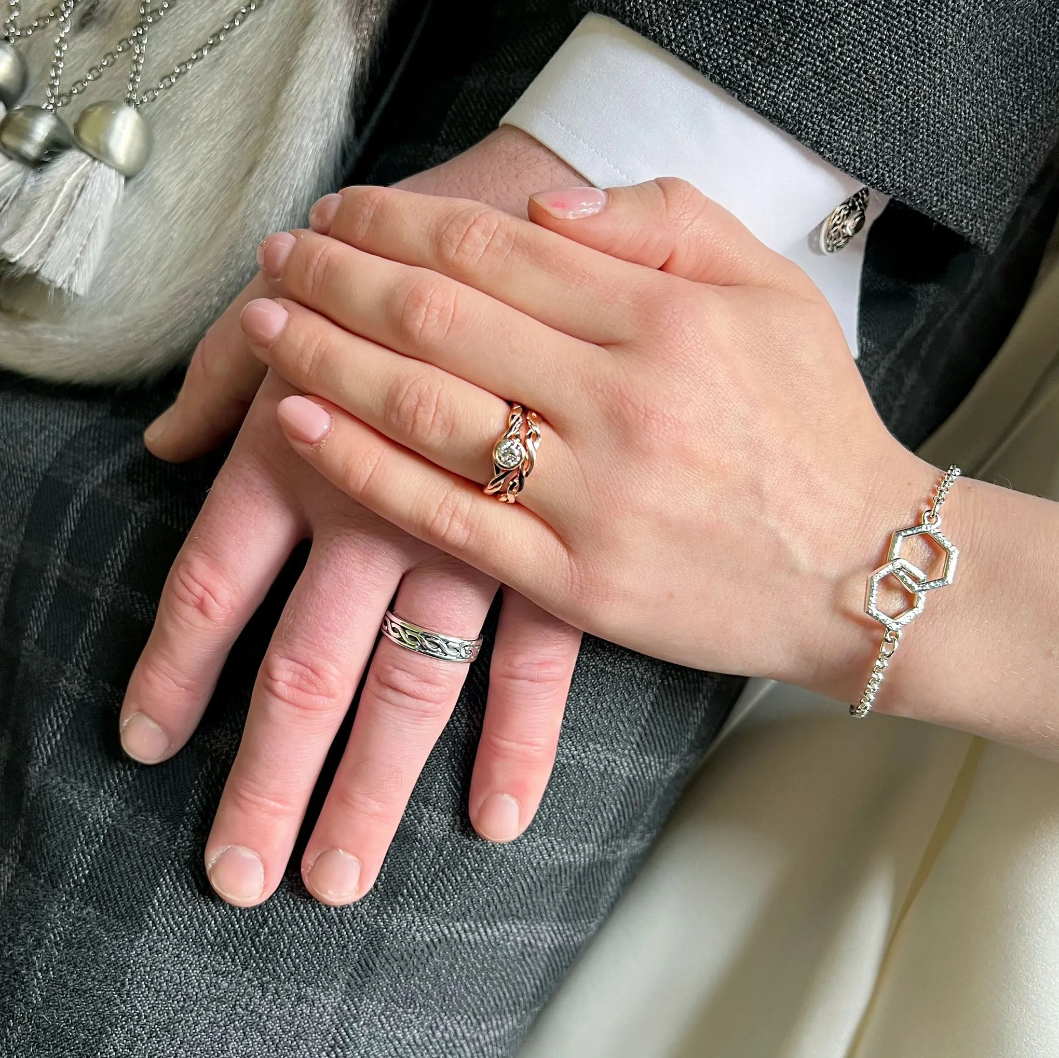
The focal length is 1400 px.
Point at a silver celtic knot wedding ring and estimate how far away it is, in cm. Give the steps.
Position in the image: (430, 641)
Edges: (382, 626), (477, 656)
Apparent size = √((477 - 382)² + (656 - 626)²) = 100 px
Actual size ≈ 2.2 cm
Depth = focal length · actual size / apparent size = 1400 · 2.2 / 100 = 30.8 cm
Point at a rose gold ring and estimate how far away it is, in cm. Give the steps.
Position in the image: (515, 455)
Edges: (501, 502), (526, 411)
Apparent size = √((526 - 501)² + (502 - 411)²) = 94 px
Actual size ≈ 2.0 cm
Depth = focal length · actual size / apparent size = 1400 · 2.0 / 94 = 29.8 cm
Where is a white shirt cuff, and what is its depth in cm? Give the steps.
Position in the image: (692, 142)
Edges: (548, 63), (863, 253)
Apparent size = √((863 - 548)² + (253 - 63)²) = 368 px
Actual size ≈ 8.6 cm
Depth = focal length · actual size / apparent size = 1400 · 8.6 / 368 = 32.7 cm
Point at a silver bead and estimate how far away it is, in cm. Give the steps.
Position in the image: (114, 137)
Edges: (81, 112), (146, 159)
Apparent size = √((146 - 81)² + (159 - 112)²) = 80 px
Actual size ≈ 2.0 cm
Depth = focal length · actual size / apparent size = 1400 · 2.0 / 80 = 35.0 cm
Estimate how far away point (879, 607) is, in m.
0.30
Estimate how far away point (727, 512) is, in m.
0.30
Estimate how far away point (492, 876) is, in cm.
31.9
